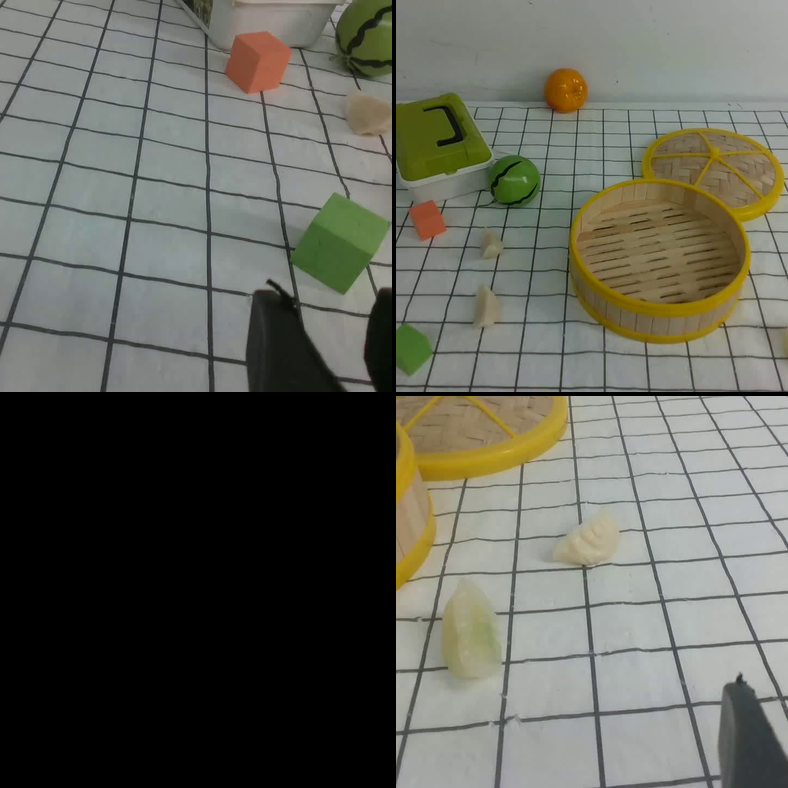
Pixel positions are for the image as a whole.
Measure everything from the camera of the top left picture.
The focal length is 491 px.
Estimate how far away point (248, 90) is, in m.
0.400
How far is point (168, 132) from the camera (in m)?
0.349
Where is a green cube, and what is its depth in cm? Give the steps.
Pixel: (339, 242)
Opposite edges: (316, 279), (363, 206)
Size in the image = √((363 - 316)² + (279 - 206)²) = 87 px
Actual size ≈ 4.7 cm
Distance = focal length × actual size / size in the image = 491 × 4.7 / 87 = 26.5 cm
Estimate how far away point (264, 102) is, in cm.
39.8
